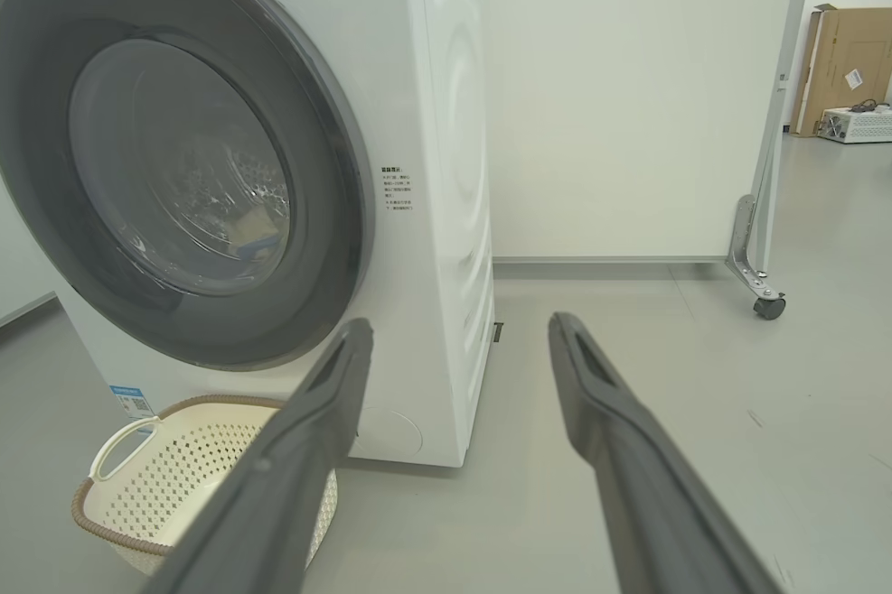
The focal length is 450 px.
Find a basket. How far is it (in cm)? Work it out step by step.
Location: (136, 505)
Endpoints: (104, 540), (216, 395)
Size in the image = √((216 - 104)² + (540 - 395)²) = 183 px
Real size ≈ 22.5 cm
Distance from the camera = focal length · real size / size in the image = 450 · 22.5 / 183 = 55.3 cm
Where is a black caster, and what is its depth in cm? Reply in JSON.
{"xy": [771, 307], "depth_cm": 97.7}
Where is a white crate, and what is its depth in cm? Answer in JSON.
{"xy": [879, 125], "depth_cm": 243.5}
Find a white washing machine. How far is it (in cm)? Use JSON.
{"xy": [220, 95], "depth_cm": 46.5}
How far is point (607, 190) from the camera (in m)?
1.090
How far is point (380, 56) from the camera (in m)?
0.409
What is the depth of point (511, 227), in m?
1.158
